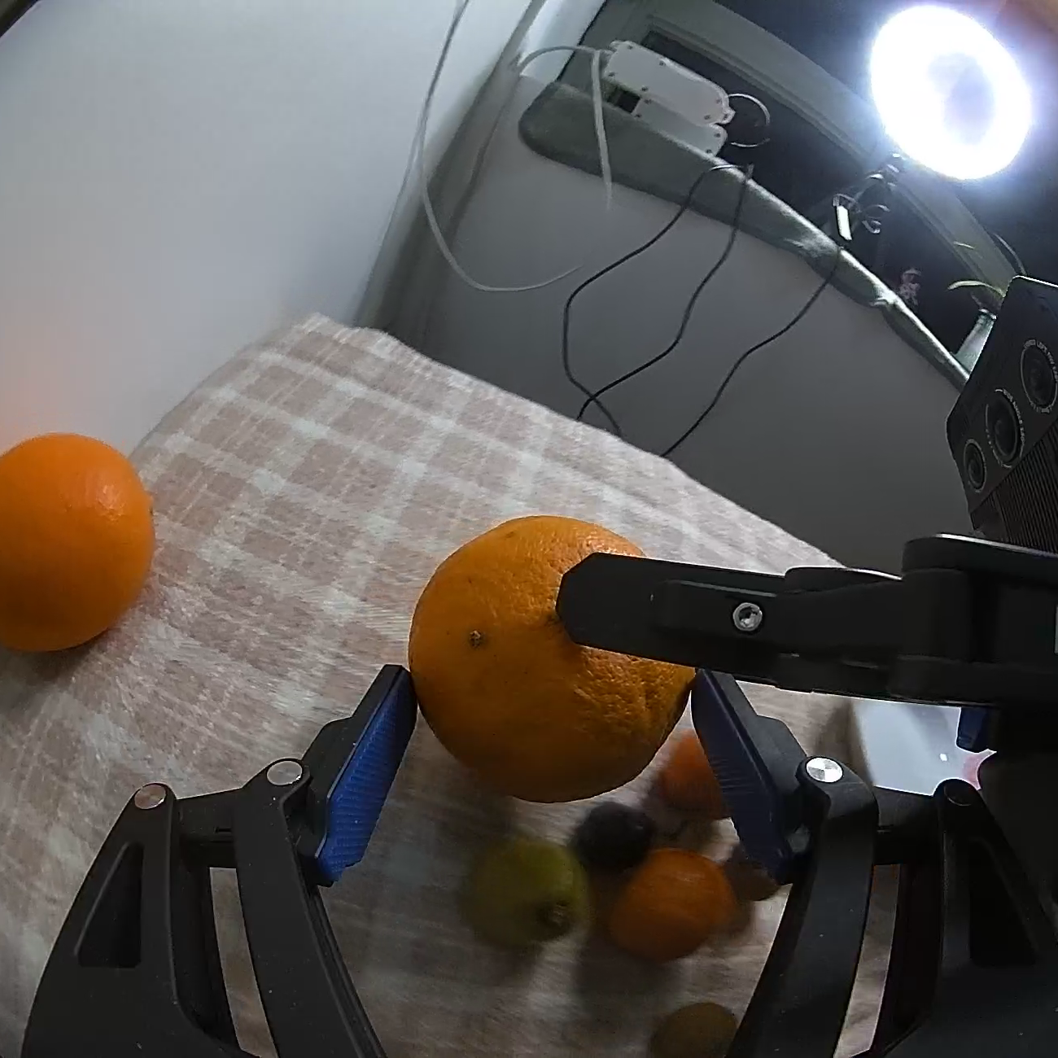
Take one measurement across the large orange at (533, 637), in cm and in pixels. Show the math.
Actual size ≈ 6.5 cm
Opposite edges: (488, 531), (600, 793)
Size in pixels = √((600 − 488)² + (793 − 531)²) = 285 px
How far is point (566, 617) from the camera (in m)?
0.10
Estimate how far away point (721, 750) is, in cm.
8.9
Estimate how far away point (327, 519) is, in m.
0.18
